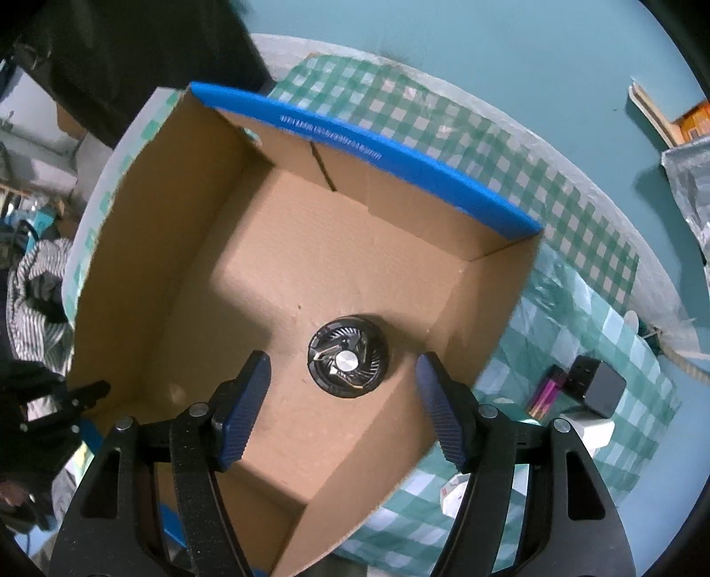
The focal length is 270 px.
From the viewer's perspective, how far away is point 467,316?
146 mm

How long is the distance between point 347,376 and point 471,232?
0.124m

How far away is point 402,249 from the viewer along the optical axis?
0.213 metres

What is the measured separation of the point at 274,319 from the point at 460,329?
146 millimetres

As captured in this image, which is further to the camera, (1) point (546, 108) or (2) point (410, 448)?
(1) point (546, 108)

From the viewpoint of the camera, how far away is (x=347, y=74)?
577 millimetres

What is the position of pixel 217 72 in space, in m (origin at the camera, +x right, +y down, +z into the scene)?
(-0.415, -0.702, 0.620)

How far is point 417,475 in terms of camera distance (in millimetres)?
201

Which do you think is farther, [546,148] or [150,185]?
[546,148]

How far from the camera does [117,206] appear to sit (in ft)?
0.427

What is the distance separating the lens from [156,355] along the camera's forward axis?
23.6 centimetres

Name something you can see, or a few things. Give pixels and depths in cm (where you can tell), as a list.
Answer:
- black cube charger [599, 386]
- pink-purple stick [548, 393]: 18.1 cm
- open cardboard box [284, 266]: 22.4 cm
- checked cloth [577, 311]: 18.8 cm
- round black fan [349, 362]: 18.4 cm

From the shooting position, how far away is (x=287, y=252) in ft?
0.735

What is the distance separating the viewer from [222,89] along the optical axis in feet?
0.395

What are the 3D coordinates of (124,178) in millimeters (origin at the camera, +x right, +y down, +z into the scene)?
(-142, -70, 124)

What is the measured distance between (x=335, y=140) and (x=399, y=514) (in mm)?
315

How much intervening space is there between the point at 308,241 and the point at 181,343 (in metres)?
0.162
